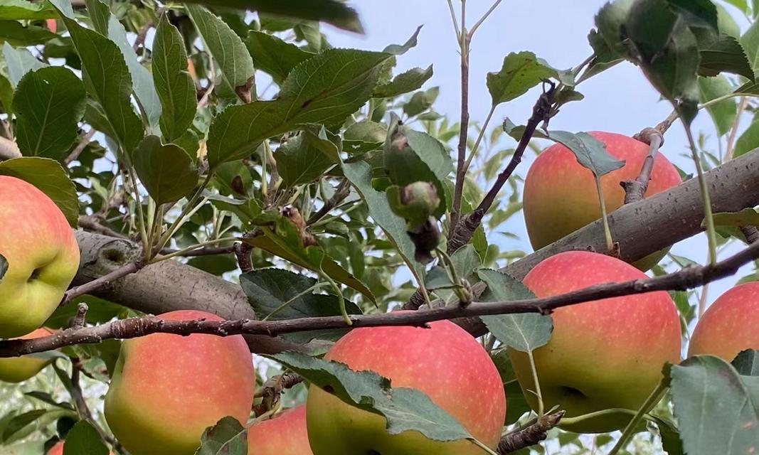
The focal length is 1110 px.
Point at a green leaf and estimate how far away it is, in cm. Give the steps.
Position in the image: (378, 397)
Endpoints: (272, 355), (469, 438)
Size in the image = sqrt((469 - 272)^2 + (438 - 355)^2) = 214 px
Real size: about 7.9 cm
Depth = focal length * real size / size in the image = 1110 * 7.9 / 214 = 41.0 cm
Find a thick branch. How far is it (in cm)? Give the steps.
Position in the image: (165, 285)
Endpoints: (80, 251), (301, 347)
Size in the image = sqrt((301 - 80)^2 + (347 - 251)^2) = 241 px
Real size: about 12.8 cm
Depth = focal length * real size / size in the image = 1110 * 12.8 / 241 = 59.0 cm
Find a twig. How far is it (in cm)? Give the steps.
Position in the image: (502, 178)
Endpoints: (449, 252), (554, 86)
Size in the image = sqrt((554 - 449)^2 + (252 - 86)^2) = 196 px
Real size: about 9.5 cm
Depth = focal length * real size / size in the image = 1110 * 9.5 / 196 = 53.8 cm
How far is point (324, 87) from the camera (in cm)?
47.3
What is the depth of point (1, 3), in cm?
58.4
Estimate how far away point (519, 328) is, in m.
0.479
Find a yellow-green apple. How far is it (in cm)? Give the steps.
Position in the image: (598, 342)
Endpoints: (595, 431), (601, 254)
Size in the image = sqrt((601 - 595)^2 + (431 - 254)^2) = 177 px
Real size: about 7.7 cm
Depth = focal length * real size / size in the image = 1110 * 7.7 / 177 = 48.3 cm
